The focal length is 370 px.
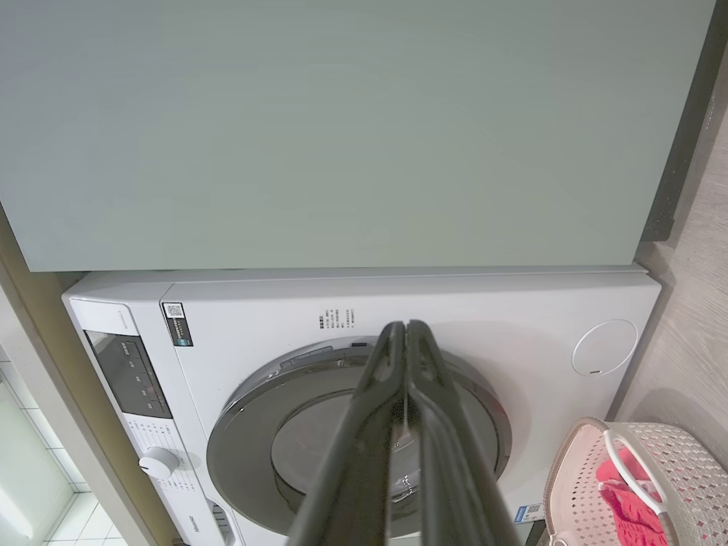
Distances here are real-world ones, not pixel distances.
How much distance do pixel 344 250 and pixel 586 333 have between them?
15.66 inches

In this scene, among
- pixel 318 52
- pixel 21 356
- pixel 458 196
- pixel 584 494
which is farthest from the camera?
pixel 584 494

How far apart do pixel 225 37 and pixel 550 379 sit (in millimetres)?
637

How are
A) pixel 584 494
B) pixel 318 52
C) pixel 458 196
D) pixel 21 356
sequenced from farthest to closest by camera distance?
pixel 584 494
pixel 21 356
pixel 458 196
pixel 318 52

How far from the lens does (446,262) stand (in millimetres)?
501

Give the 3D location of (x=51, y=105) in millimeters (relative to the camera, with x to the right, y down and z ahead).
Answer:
(-316, -170, 412)

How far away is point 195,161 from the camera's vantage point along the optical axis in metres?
0.442

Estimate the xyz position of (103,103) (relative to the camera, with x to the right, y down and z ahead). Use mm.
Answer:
(-265, -172, 414)

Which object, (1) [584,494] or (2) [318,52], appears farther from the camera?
(1) [584,494]

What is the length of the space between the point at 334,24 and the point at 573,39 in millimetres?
259

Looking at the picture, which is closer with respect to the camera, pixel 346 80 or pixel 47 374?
pixel 346 80

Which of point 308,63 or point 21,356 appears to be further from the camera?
point 21,356

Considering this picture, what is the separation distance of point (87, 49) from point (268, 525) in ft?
2.374

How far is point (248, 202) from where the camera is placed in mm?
463

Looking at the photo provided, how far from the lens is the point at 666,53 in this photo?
15.90 inches

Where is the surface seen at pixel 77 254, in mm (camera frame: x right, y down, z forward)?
(-344, -21, 481)

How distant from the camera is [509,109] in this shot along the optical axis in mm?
428

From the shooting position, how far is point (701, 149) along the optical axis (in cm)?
48.7

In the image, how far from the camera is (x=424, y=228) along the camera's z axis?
0.482 m

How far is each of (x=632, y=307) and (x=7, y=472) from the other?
6.569ft

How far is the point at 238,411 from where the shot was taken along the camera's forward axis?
20.92 inches

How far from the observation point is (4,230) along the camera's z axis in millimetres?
472

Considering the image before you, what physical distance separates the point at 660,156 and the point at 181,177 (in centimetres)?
59.0
